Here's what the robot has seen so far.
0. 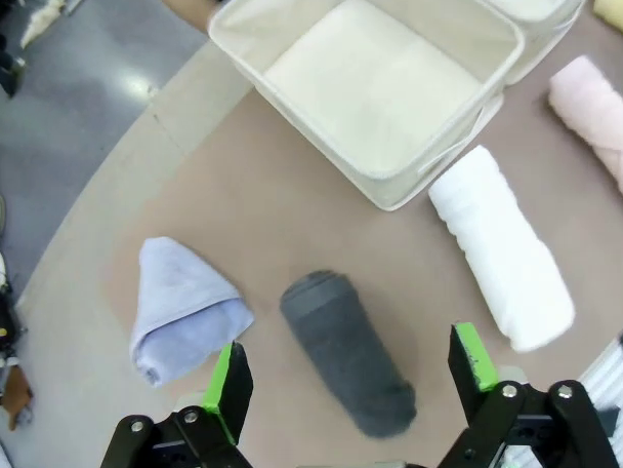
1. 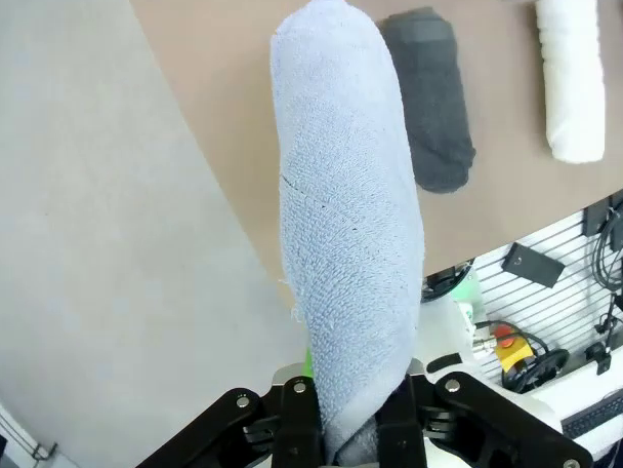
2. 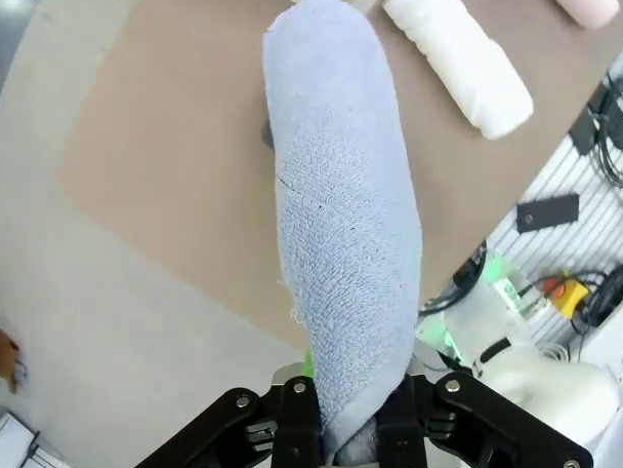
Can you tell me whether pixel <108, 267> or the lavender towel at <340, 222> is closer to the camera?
the lavender towel at <340, 222>

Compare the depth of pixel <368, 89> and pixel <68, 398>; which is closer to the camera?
pixel <368, 89>

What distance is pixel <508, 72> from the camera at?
approximately 0.355 meters

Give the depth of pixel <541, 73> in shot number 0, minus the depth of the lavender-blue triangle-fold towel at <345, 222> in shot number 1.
0.267 meters

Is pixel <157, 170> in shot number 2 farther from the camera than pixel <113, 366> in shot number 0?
no

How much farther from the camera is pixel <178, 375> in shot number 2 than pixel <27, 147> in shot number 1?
0.444 meters

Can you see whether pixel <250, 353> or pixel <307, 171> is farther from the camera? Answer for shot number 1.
pixel <250, 353>

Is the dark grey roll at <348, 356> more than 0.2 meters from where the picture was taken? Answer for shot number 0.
yes

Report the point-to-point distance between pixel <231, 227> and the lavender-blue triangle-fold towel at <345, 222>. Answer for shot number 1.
approximately 1.373 meters

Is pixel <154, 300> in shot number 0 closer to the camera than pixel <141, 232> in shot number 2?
yes

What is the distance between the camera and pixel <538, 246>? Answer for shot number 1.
approximately 0.654 meters

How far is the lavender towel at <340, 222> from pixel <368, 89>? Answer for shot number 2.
approximately 0.061 meters

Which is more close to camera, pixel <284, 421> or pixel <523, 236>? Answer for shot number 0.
pixel <523, 236>

